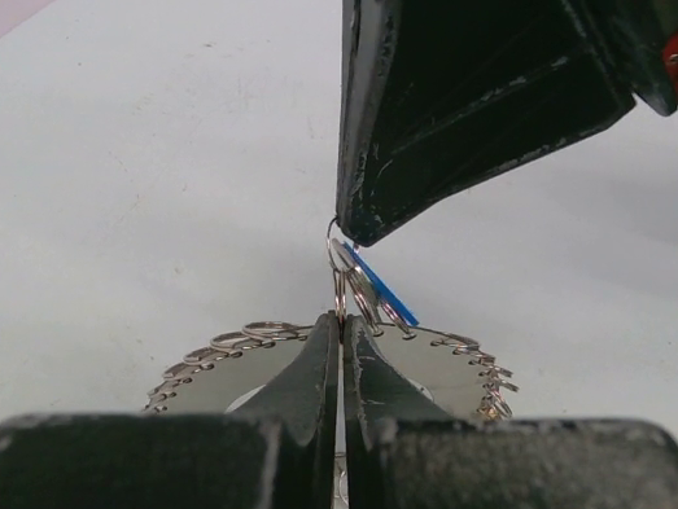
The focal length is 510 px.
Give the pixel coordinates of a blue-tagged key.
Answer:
(376, 293)

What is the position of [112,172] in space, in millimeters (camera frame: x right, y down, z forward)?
(-183, -66, 411)

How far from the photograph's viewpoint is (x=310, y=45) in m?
0.494

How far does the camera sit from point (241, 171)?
0.400m

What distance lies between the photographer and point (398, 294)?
1.052ft

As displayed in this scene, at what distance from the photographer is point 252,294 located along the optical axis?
0.331m

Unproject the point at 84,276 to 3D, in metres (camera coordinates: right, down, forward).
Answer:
(-0.176, 0.015, 0.352)

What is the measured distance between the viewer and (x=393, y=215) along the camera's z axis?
148 mm

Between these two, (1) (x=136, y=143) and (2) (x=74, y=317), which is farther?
(1) (x=136, y=143)

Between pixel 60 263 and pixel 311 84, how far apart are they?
25.5cm

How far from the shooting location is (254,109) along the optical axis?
44.3cm

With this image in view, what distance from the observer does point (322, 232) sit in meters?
0.356

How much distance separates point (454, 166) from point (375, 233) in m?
0.031

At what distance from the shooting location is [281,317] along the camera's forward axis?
318 millimetres

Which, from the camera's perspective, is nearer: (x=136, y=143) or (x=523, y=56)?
(x=523, y=56)

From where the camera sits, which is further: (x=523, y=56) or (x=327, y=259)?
(x=327, y=259)

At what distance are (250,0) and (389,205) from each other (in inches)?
19.65

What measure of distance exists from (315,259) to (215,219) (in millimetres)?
85
